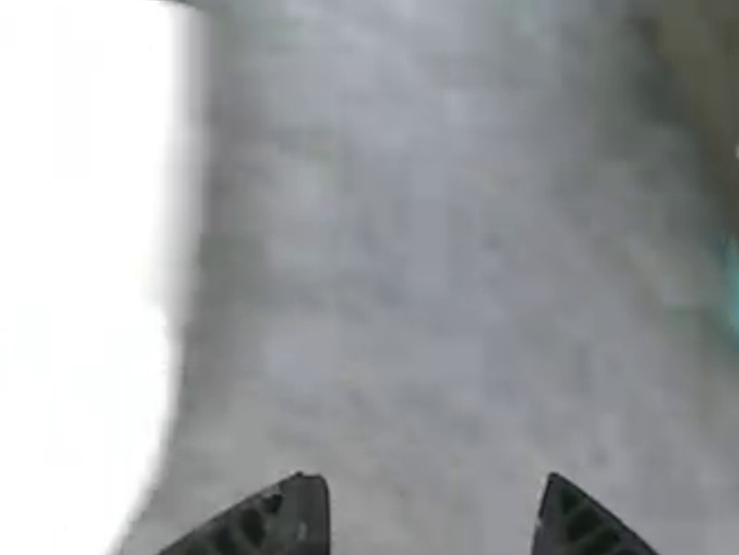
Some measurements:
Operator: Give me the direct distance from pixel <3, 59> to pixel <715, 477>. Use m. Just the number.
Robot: 0.176
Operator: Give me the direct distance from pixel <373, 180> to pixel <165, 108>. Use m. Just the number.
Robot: 0.044
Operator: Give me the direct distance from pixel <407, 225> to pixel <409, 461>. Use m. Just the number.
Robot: 0.053
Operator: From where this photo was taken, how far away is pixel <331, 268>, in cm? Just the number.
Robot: 21.4
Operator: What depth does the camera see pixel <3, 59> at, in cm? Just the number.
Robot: 20.4
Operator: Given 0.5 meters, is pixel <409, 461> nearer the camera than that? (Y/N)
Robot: Y
